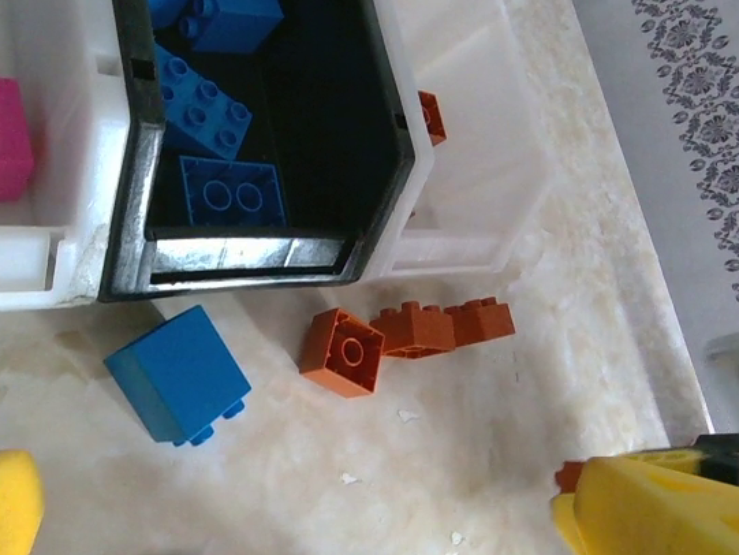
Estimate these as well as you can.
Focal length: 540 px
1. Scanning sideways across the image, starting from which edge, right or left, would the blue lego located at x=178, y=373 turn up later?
right
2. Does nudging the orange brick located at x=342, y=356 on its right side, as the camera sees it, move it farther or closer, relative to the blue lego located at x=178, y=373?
closer
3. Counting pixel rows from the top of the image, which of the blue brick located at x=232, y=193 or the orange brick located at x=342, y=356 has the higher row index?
the orange brick
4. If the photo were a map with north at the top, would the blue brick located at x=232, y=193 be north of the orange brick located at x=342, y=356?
yes
